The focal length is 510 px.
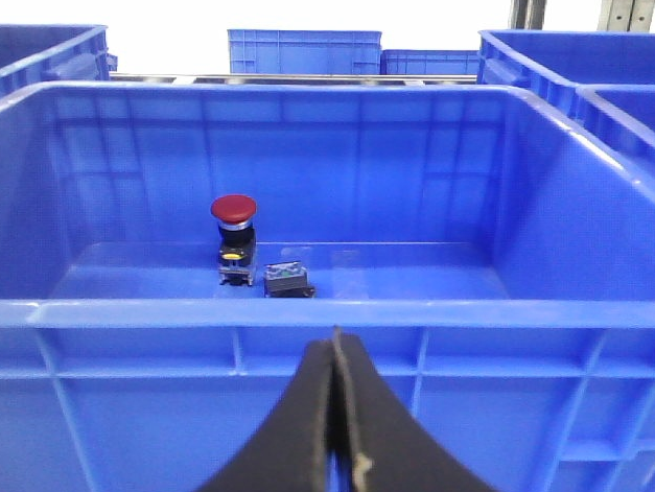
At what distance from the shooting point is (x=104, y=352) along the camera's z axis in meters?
0.181

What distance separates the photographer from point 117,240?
0.485 meters

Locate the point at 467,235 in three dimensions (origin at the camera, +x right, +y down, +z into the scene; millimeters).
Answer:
(132, -10, 480)

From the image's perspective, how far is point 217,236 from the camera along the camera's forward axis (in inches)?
18.98

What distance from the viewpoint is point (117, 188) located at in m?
0.458

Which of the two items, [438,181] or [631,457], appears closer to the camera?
[631,457]

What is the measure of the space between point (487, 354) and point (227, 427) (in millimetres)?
104

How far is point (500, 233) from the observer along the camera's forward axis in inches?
17.18

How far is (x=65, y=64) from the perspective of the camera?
543mm

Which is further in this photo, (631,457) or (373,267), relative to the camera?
(373,267)

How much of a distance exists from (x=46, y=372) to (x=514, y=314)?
0.529 feet

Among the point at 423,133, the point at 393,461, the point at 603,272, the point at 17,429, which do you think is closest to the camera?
the point at 393,461

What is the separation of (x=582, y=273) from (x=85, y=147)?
0.397m

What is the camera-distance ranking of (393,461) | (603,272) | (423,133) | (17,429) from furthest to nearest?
(423,133), (603,272), (17,429), (393,461)

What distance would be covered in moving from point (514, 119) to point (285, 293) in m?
0.230

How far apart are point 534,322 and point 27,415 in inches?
7.36

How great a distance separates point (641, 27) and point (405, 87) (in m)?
0.791

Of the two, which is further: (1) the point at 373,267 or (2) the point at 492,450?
(1) the point at 373,267

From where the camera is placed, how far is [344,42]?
3.578 feet

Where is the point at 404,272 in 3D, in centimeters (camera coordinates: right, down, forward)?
(6.8, 2.3, 44.7)

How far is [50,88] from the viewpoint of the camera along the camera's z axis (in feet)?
1.359

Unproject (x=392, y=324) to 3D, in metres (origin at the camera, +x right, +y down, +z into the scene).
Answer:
(0.021, 0.026, 0.169)

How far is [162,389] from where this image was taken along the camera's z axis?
19.2 cm
